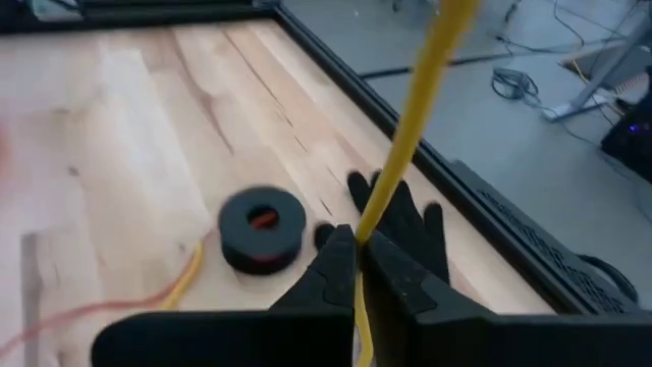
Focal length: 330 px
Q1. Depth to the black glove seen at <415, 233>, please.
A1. It's 11.6 inches away.

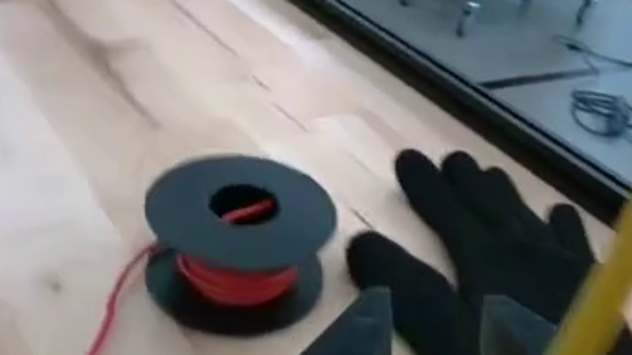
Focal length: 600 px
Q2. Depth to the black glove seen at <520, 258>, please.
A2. It's 10.1 inches away.

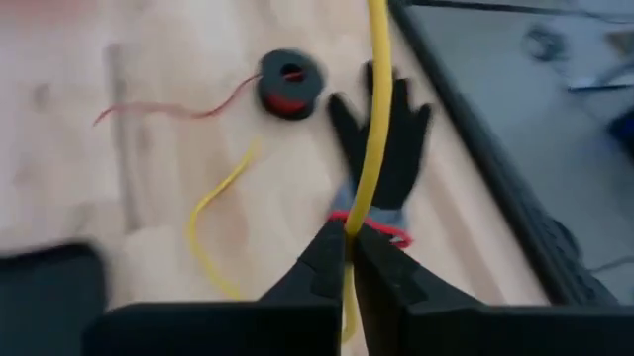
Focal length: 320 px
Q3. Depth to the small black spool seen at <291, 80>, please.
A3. It's 12.5 inches away.

